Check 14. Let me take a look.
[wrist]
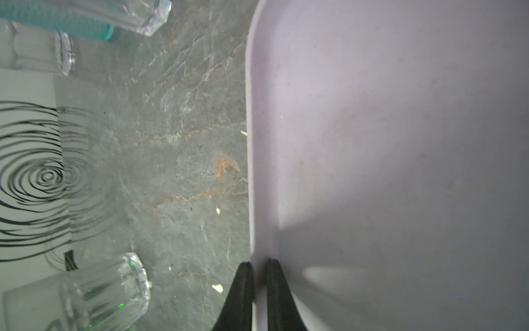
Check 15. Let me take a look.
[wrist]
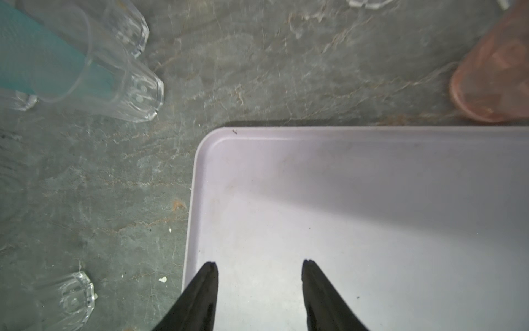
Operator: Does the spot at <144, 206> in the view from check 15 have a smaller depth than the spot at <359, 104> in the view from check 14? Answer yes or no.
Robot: no
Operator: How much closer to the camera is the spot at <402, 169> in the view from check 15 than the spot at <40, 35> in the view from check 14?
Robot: 10.3 centimeters
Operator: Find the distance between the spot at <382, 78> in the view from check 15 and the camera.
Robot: 16.8 centimeters
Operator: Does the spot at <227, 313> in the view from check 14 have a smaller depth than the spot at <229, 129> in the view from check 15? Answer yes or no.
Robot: yes
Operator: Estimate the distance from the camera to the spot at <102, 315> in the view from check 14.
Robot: 17.2 centimeters
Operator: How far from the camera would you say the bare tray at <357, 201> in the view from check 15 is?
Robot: 16.3 centimeters
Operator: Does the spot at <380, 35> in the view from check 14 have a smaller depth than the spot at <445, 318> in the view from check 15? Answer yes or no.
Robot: yes
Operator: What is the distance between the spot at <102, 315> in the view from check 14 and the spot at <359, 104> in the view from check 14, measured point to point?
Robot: 25.9 centimeters
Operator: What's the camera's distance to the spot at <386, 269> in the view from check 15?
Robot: 15.3 centimeters
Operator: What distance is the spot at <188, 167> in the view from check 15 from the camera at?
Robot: 22.2 centimeters
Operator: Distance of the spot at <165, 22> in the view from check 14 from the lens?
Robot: 13.8 centimeters
